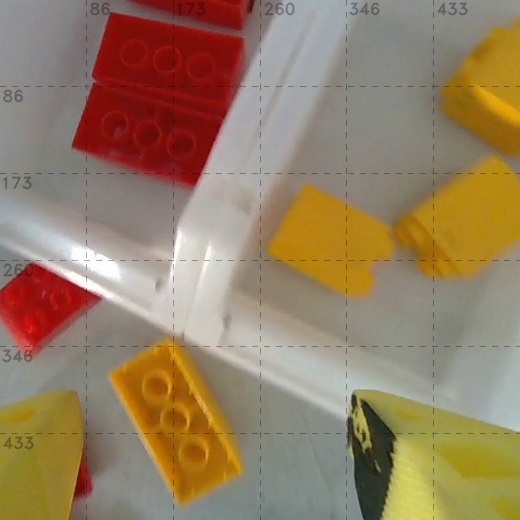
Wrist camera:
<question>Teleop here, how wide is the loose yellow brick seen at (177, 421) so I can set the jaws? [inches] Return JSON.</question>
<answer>{"value_in": 1.4}</answer>
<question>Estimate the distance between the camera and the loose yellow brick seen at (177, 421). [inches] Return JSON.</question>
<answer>{"value_in": 7.8}</answer>
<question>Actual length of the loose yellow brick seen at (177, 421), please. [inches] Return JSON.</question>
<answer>{"value_in": 2.5}</answer>
